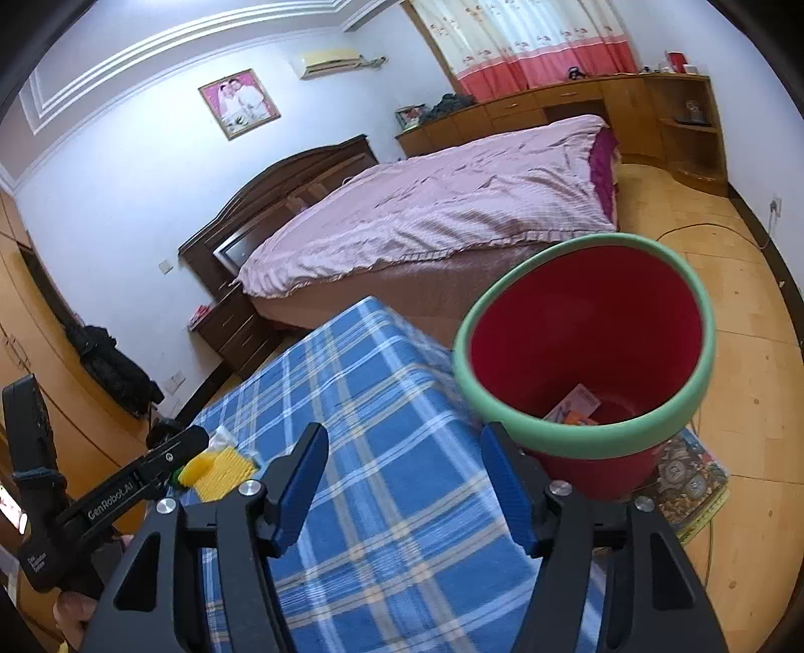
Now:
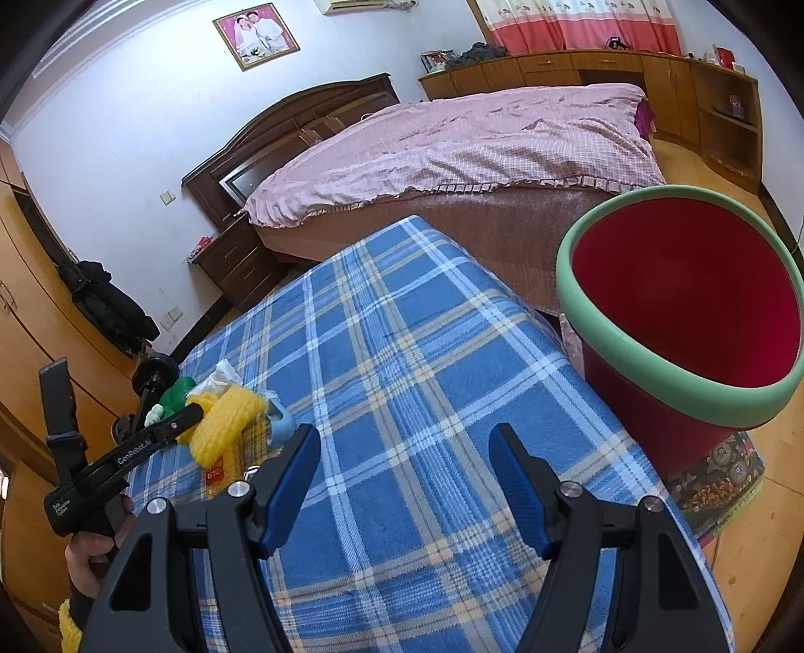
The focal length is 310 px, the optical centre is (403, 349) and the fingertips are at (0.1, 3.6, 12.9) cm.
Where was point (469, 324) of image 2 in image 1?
[391, 393]
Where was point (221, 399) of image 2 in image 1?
[220, 455]
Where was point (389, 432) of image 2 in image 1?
[332, 473]
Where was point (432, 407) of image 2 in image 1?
[360, 455]
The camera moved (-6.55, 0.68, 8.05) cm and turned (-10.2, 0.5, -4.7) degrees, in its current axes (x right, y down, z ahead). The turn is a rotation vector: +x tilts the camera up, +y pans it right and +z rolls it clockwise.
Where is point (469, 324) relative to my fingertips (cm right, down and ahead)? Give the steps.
Same point in image 1: (391, 393)
Lens distortion: small
With the camera's turn undone = (391, 393) rotated by (10.2, -0.5, 4.7) degrees = (387, 336)
Shift in x = 387 - 469 = -82 px
Pixels from centre = 387 - 403 = -16 px
Depth = (focal length * move right - pixels from centre * move ahead) / shift = (310 * (-6.55) - (-16) * 8.05) / (-82) = (-2030.5 - (-128.8)) / (-82) = -1901.7 / (-82) = 23.2 cm
Right of the camera = (x - centre x) * depth / focal length = (469 - 403) * 23.2 / 310 = 4.9 cm
Down from the camera = (y - centre y) * depth / focal length = (324 - 349) * 23.2 / 310 = -1.9 cm
Offset = (right, down, depth) - fingertips = (4.9, -1.9, 23.2) - (0.1, 3.6, 12.9) = (4.8, -5.5, 10.3) cm
Between the fingers? no
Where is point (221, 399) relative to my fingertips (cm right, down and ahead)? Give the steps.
Same point in image 1: (220, 455)
Lens distortion: too large to triangulate
Estimated depth: about 23.6 cm
Right of the camera: about -16.0 cm
Down from the camera: about 4.4 cm
Offset = (right, down, depth) - fingertips = (-16.0, 4.4, 23.6) - (0.1, 3.6, 12.9) = (-16.1, 0.8, 10.7) cm
Between the fingers? no
